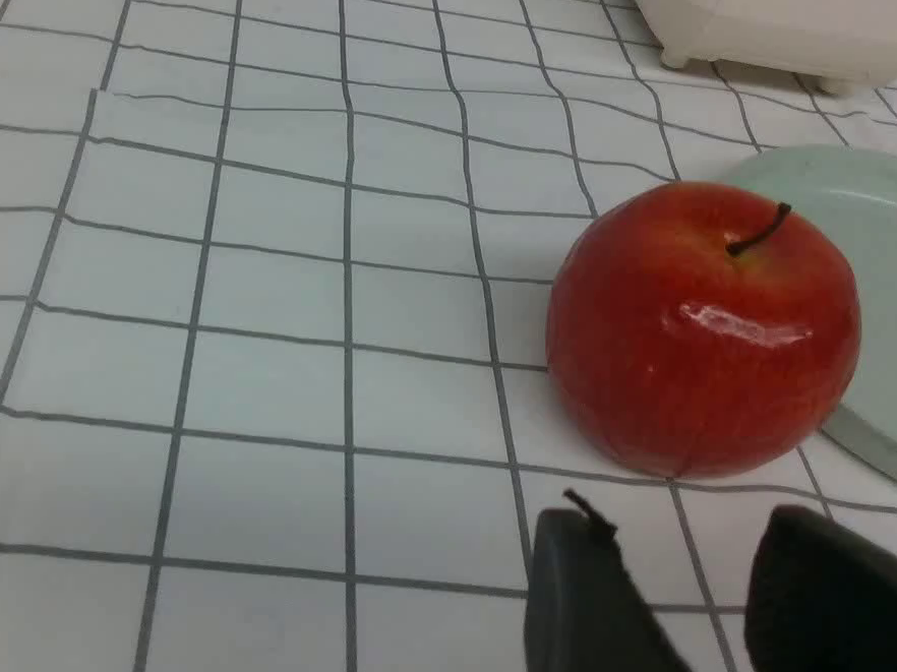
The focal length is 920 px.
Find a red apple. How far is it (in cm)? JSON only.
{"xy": [704, 306], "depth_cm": 21.7}
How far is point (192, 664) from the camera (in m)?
0.201
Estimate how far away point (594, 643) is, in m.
0.087
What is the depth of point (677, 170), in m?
0.385
